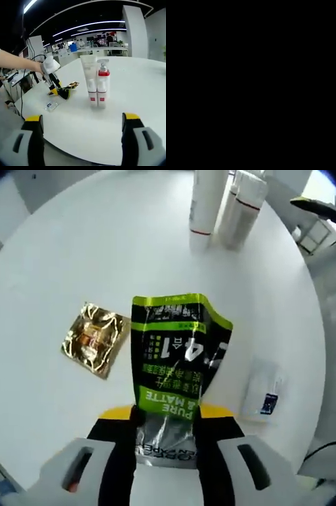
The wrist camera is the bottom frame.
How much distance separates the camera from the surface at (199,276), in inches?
around 6.1 in
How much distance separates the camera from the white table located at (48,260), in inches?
around 6.6 in
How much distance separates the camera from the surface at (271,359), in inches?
around 5.3 in
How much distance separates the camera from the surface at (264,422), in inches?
around 4.6 in
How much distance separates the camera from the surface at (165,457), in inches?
around 3.1 in
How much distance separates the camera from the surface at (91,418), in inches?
around 4.5 in
